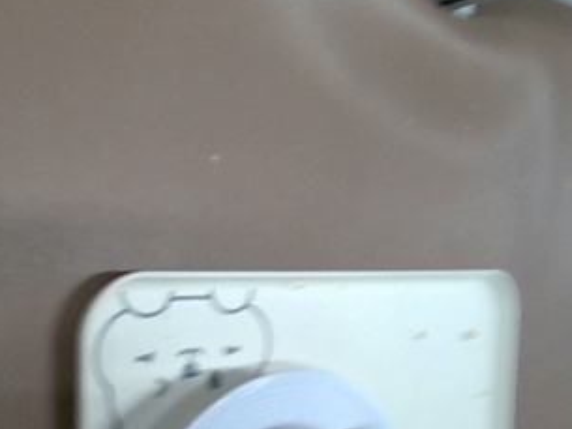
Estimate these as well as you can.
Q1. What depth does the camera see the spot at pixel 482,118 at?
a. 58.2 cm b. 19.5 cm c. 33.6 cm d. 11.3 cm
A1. a.

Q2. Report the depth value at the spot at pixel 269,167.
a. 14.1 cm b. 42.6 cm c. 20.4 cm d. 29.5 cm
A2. b.

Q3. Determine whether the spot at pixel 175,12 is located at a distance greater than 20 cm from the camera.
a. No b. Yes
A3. b.

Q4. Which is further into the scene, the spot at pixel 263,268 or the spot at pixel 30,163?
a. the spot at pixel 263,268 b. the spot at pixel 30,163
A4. a.

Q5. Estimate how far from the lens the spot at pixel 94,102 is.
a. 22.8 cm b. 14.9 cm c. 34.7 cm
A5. c.

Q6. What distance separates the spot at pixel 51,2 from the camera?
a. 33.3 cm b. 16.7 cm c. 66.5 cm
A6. a.

